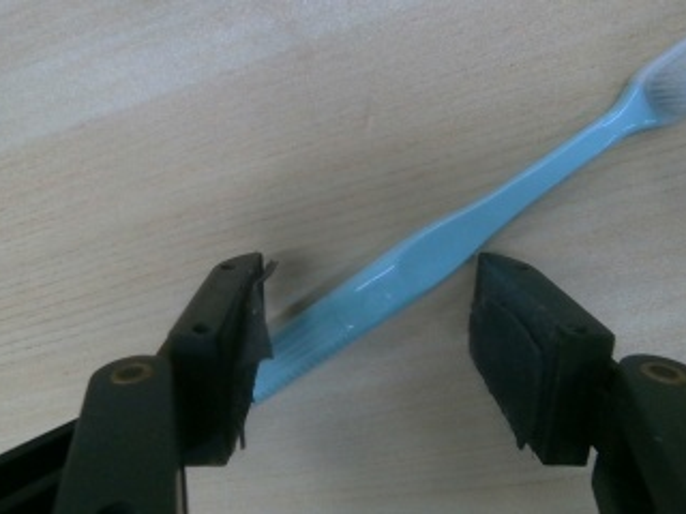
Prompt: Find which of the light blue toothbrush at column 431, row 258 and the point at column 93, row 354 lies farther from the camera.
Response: the point at column 93, row 354

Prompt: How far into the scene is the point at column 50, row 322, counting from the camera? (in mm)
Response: It's about 128 mm away.

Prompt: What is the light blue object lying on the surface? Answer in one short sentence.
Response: It is a toothbrush.

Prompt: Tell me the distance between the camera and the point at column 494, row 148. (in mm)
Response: The camera is 103 mm from the point at column 494, row 148.

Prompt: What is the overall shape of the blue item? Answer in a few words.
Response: Long, thin and slightly curved

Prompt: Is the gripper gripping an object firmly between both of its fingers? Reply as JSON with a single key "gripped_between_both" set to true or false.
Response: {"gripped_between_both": false}

